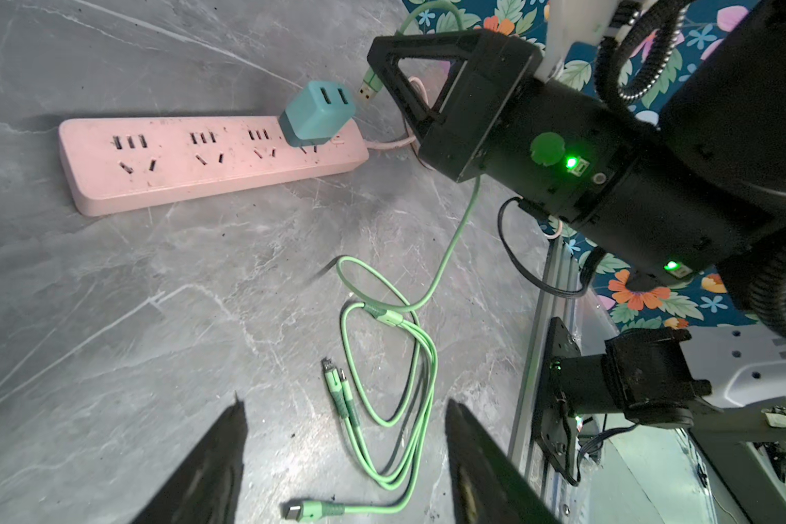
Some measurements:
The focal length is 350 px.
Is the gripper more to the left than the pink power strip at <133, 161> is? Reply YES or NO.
NO
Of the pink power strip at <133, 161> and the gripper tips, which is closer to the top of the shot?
the pink power strip at <133, 161>
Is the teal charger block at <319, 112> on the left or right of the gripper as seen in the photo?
left
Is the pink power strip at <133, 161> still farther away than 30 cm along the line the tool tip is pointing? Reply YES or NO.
NO
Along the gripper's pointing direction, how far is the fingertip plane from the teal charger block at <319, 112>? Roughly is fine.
19 cm
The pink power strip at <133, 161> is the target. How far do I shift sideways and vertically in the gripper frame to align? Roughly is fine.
left: 12 cm, up: 3 cm
